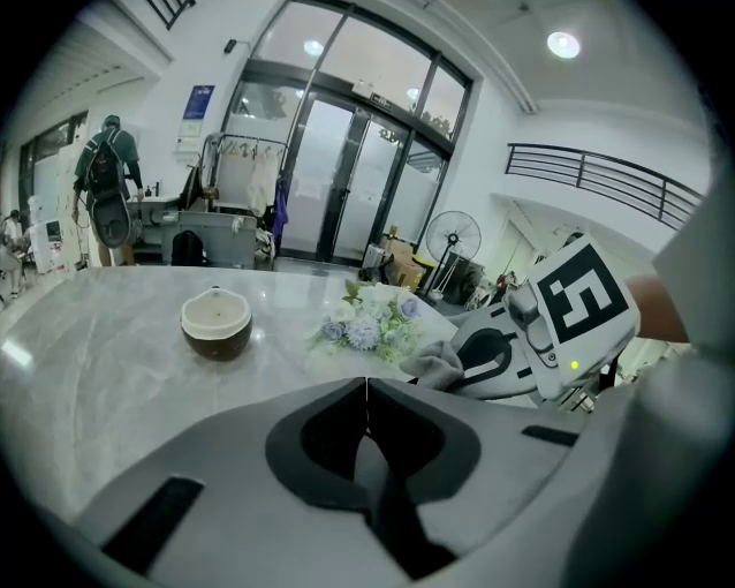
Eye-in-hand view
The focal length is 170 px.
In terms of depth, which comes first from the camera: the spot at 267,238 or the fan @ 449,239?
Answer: the spot at 267,238
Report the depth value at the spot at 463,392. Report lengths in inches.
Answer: ~5.8 inches
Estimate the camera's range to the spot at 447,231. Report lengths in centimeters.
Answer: ~244.5 centimeters
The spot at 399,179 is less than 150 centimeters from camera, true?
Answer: no
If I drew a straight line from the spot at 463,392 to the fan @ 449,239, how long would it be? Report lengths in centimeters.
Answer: ~264.4 centimeters
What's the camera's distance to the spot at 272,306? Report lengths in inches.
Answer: ~13.4 inches
